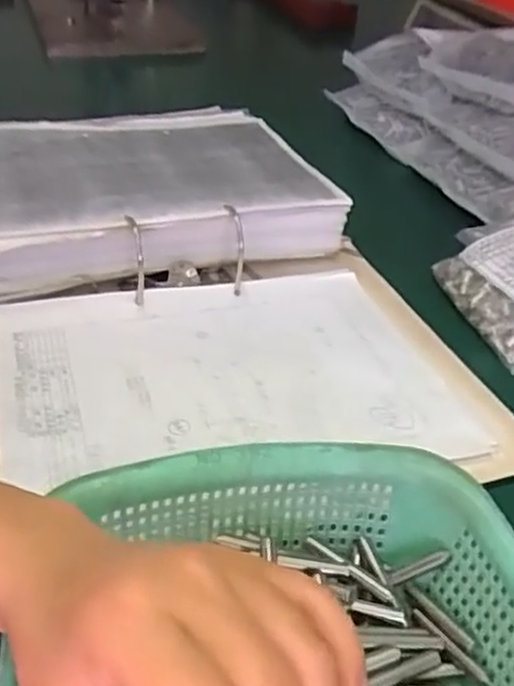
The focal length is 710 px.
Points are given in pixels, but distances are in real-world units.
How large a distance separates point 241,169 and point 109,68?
0.522 metres

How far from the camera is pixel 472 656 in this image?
1.088 ft

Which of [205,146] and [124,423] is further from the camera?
[205,146]

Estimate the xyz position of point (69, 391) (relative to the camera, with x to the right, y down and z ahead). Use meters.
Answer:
(-0.123, 0.031, 0.460)

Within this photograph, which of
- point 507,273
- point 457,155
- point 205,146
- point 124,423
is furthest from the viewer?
point 457,155

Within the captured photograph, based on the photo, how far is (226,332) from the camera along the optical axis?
52.9 cm

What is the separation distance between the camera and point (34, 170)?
1.883 feet

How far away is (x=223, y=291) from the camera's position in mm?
561

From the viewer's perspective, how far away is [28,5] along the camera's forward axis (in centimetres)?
106.6

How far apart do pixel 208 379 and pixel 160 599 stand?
297 millimetres

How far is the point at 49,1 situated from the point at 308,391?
2.886 ft

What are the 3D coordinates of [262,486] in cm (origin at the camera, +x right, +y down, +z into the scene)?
(0.2, 6.9, 34.8)

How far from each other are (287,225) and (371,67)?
324 mm

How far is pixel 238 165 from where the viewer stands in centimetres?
61.4

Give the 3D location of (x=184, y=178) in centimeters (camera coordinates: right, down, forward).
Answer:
(-6.1, -13.8, 58.9)

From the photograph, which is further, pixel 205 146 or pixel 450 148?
pixel 450 148

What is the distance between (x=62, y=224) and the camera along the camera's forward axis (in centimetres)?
50.4

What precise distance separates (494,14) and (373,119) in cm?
22.6

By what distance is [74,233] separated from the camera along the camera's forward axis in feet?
1.645

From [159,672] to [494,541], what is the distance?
0.648ft

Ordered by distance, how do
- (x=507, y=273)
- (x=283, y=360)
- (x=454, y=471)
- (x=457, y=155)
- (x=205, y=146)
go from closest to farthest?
(x=454, y=471), (x=283, y=360), (x=507, y=273), (x=205, y=146), (x=457, y=155)

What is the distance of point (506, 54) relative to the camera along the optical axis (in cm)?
71.1
